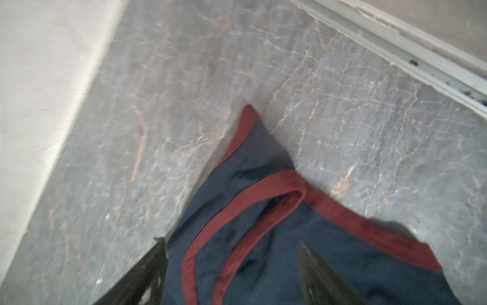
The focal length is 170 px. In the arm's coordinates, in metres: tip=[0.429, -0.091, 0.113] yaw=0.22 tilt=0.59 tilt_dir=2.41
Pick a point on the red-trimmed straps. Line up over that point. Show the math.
Red-trimmed straps: at (263, 190)
Going straight down, the gripper lands at: (263, 202)
Offset right in the picture ≈ 0.002 m
Offset up in the picture ≈ 0.015 m
Picture right, in the arm's axes = (cos(yaw), sin(yaw)) = (cos(0.22), sin(0.22)) = (0.976, 0.218)
Picture up, in the arm's axes = (-sin(yaw), cos(yaw)) = (-0.218, 0.976)
Move = offset right × picture right + offset up × picture up = 0.002 × (0.976, 0.218) + 0.015 × (-0.218, 0.976) = (-0.001, 0.015) m
New position = tip + move = (0.429, -0.091) + (-0.001, 0.015) = (0.428, -0.076) m
Length of the move = √((-0.001)² + 0.015²) = 0.015 m
Lined up before moving (within 0.02 m)? 0.015 < 0.02, so yes
